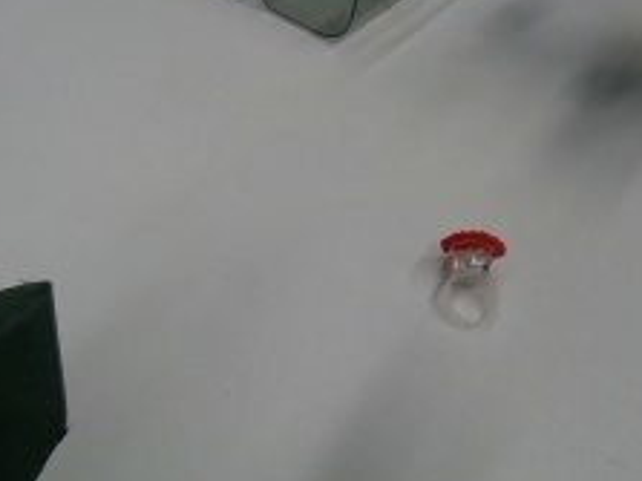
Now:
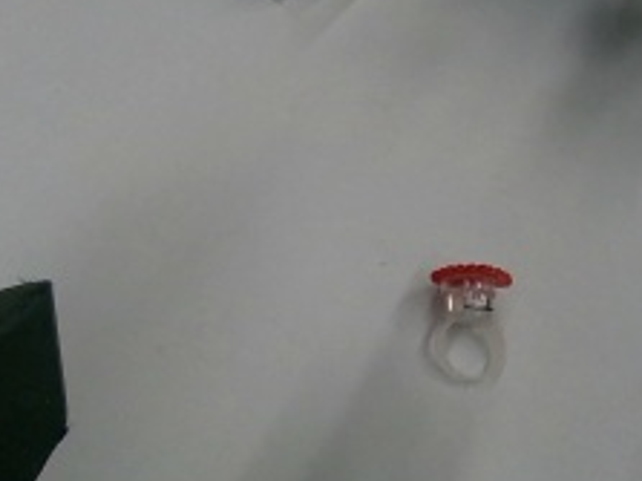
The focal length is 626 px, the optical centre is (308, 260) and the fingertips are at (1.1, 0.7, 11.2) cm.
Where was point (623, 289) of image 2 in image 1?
[604, 272]
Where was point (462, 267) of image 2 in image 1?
[466, 233]
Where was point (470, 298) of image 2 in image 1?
[472, 258]
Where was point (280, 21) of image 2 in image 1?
[330, 61]
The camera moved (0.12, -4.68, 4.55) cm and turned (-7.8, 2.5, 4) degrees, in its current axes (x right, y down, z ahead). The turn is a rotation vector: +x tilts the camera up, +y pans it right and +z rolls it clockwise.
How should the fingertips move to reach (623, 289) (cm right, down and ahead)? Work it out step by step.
Same point in image 1: (604, 272)
Lens distortion: small
With the camera's turn undone = (604, 272) rotated by (7.8, -2.5, -4) degrees = (571, 167)
Parallax in y = 167 - 289 = -122 px
Pixels from centre = 167 - 260 = -93 px
Depth = (focal length · move down - pixels from centre · move ahead) / parallax = (626 · (-4.68) - (-93) · 4.55) / (-122) = (-2929.68 - (-423.15)) / (-122) = -2506.53 / (-122) = 20.5 cm
Right of the camera = (x - centre x) · depth / focal length = (623 - 308) · 20.5 / 626 = 10.3 cm
Down from the camera = (y - centre y) · depth / focal length = (289 - 260) · 20.5 / 626 = 0.9 cm
Offset = (right, down, depth) - fingertips = (10.3, 0.9, 20.5) - (1.1, 0.7, 11.2) = (9.2, 0.2, 9.3) cm
Would closing now pinch that exact spot? no
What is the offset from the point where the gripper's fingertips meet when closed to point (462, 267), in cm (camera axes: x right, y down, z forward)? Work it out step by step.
Same point in image 1: (466, 233)
Lens distortion: small
With the camera's turn undone = (466, 233) rotated by (7.8, -2.5, -4) degrees = (434, 137)
Parallax in y = 137 - 267 = -130 px
Pixels from centre = 137 - 260 = -123 px
Depth = (focal length · move down - pixels from centre · move ahead) / parallax = (626 · (-4.68) - (-123) · 4.55) / (-130) = (-2929.68 - (-559.65)) / (-130) = -2370.03 / (-130) = 18.2 cm
Right of the camera = (x - centre x) · depth / focal length = (462 - 308) · 18.2 / 626 = 4.5 cm
Down from the camera = (y - centre y) · depth / focal length = (267 - 260) · 18.2 / 626 = 0.2 cm
Offset = (right, down, depth) - fingertips = (4.5, 0.2, 18.2) - (1.1, 0.7, 11.2) = (3.4, -0.5, 7.0) cm
Would closing now pinch that exact spot? no
